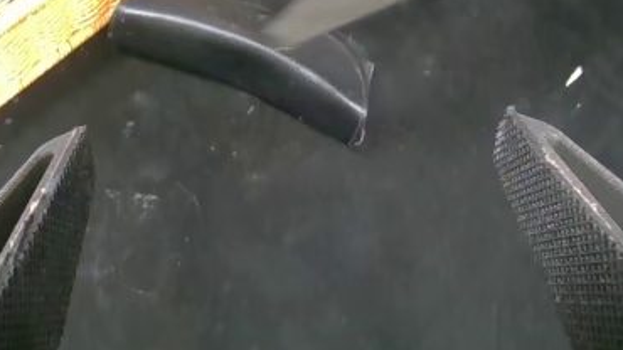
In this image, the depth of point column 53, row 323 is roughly 3.8 inches.
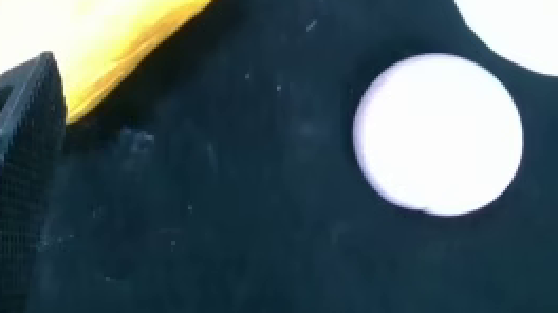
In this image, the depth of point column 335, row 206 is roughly 11.6 inches.
